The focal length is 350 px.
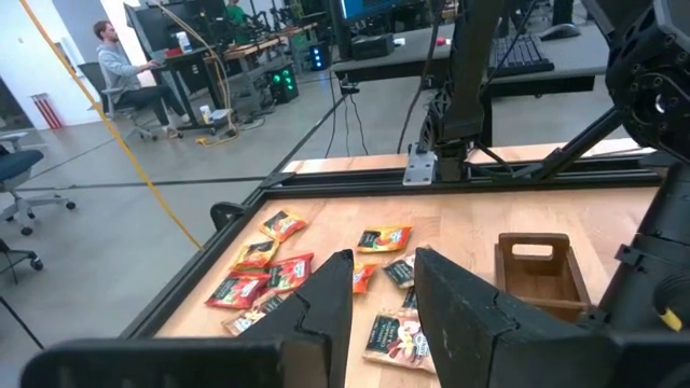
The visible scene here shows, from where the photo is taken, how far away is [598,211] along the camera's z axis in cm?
48.5

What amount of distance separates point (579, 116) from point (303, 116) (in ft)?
9.178

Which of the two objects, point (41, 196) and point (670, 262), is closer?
point (670, 262)

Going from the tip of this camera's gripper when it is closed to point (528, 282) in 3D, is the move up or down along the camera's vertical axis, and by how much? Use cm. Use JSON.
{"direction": "down", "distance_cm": 7.7}

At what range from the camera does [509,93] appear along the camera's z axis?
923 millimetres

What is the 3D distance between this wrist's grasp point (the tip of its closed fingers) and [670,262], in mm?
189

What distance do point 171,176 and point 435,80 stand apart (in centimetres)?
306.2

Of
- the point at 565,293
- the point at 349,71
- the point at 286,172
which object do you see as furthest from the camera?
the point at 349,71

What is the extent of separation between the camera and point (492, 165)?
61.5 centimetres

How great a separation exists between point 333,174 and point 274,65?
4.745 meters

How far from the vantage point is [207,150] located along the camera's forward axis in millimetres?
3796

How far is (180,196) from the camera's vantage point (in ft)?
9.498

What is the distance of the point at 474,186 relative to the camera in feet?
1.914

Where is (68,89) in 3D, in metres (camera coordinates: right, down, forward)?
(-4.301, -1.655, 5.313)

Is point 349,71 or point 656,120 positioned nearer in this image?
point 656,120

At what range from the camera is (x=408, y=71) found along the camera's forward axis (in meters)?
1.026

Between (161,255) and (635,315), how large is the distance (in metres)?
2.389

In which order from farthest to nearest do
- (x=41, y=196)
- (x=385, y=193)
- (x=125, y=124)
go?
(x=125, y=124)
(x=41, y=196)
(x=385, y=193)

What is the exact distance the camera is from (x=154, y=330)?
17.63 inches

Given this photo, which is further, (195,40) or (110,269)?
(195,40)

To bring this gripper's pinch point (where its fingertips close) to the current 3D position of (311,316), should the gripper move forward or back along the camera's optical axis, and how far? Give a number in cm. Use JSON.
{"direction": "back", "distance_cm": 4.5}

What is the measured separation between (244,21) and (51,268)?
3.746 meters

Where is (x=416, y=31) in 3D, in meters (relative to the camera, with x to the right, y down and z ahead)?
(0.258, -0.621, 1.302)

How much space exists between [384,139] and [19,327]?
2.676m

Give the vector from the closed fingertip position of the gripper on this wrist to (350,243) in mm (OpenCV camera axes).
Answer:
(-5, 50, 424)

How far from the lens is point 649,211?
210 mm

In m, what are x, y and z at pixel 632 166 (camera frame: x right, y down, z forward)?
(0.447, -0.049, 0.542)
